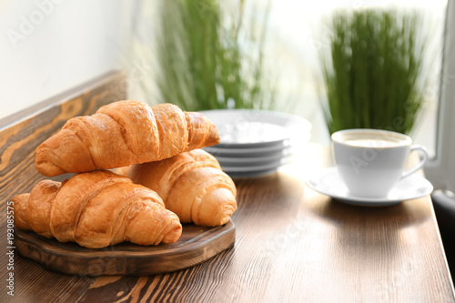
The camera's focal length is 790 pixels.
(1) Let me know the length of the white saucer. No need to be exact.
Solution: 146 mm
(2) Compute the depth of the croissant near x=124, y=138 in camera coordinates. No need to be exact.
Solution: 738 mm
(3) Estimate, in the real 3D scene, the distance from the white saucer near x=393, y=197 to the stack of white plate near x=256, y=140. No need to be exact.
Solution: 206 mm
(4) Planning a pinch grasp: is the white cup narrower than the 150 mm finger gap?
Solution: Yep
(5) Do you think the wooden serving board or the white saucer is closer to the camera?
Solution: The wooden serving board
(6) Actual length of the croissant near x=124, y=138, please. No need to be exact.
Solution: 166 mm
